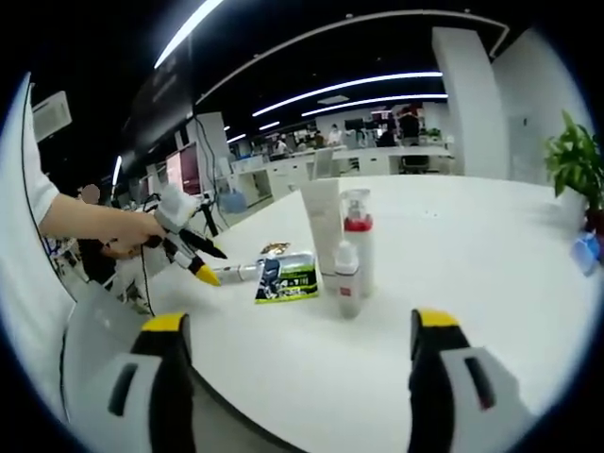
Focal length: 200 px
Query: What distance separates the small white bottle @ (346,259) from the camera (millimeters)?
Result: 230 mm
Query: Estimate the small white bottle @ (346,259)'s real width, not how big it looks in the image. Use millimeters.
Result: 29 mm
